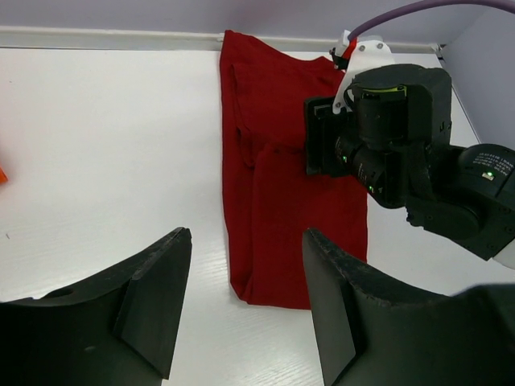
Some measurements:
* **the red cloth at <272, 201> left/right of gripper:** right
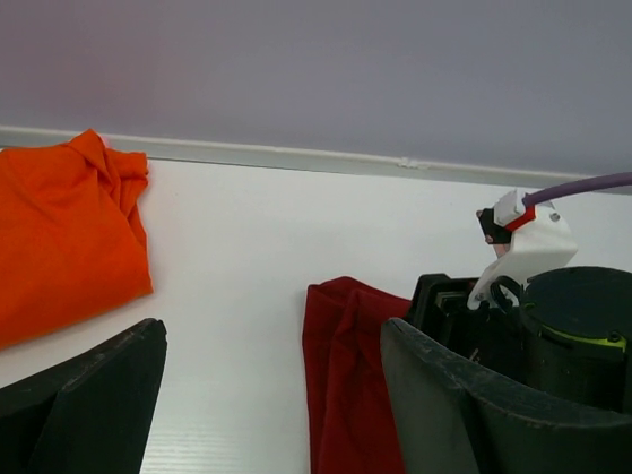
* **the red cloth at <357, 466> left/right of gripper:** right
